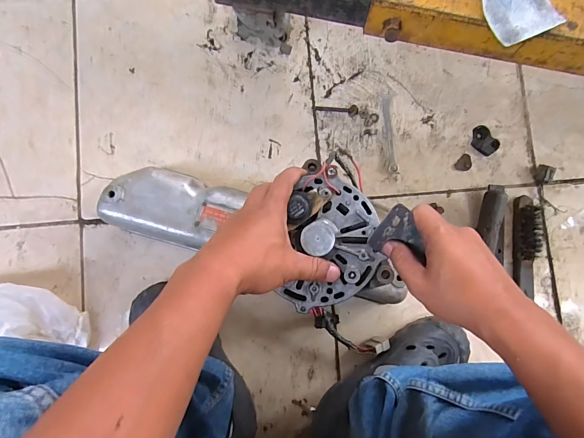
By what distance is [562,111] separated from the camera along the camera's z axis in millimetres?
590

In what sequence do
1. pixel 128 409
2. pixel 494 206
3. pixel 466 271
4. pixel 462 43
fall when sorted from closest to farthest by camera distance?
pixel 128 409
pixel 466 271
pixel 462 43
pixel 494 206

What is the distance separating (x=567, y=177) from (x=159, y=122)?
75.0cm

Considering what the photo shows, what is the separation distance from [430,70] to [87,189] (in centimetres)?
64.6

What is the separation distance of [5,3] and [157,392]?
76.4 centimetres

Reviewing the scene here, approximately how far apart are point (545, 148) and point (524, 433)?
20.89 inches

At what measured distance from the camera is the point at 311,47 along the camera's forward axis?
24.19 inches

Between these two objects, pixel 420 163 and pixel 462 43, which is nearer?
pixel 462 43

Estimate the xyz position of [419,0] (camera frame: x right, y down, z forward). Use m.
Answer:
(0.175, -0.296, 0.441)

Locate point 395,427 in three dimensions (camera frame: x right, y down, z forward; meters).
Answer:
(0.123, 0.246, 0.387)

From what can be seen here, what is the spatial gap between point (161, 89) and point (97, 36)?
141 mm

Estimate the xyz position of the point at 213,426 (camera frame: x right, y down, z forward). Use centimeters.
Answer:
(-9.1, 24.7, 41.5)

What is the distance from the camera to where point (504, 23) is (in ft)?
1.418

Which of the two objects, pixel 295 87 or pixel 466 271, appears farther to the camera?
pixel 295 87

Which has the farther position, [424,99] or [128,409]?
[424,99]

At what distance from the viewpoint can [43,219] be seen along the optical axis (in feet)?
2.007

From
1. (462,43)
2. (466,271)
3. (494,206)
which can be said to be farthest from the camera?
(494,206)

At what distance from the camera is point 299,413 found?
565mm

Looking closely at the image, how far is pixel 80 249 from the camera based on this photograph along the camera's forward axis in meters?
0.605

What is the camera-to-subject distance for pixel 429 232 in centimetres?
28.3

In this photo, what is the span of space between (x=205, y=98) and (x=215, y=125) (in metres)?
0.051

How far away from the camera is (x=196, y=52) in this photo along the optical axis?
0.618 metres

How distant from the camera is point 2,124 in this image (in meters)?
0.620
